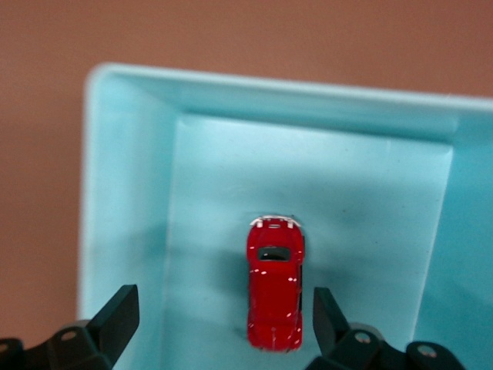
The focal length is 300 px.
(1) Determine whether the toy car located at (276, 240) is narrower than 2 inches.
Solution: Yes
